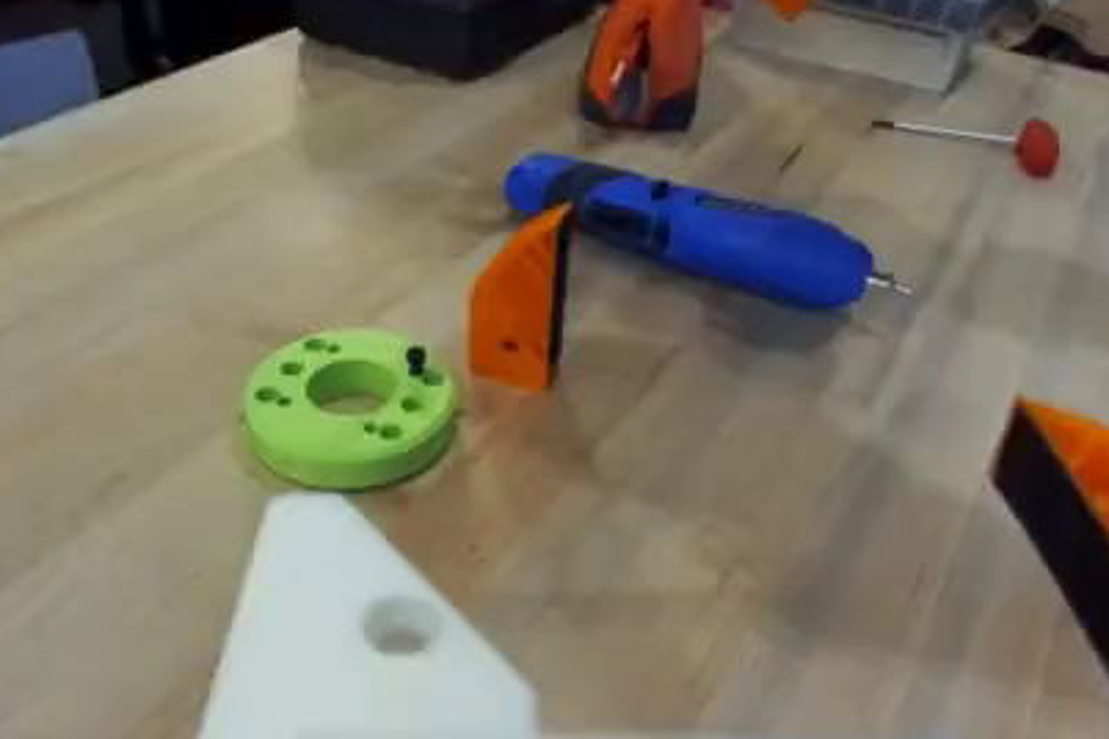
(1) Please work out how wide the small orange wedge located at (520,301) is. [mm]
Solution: 42 mm
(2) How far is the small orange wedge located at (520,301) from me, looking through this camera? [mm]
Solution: 437 mm
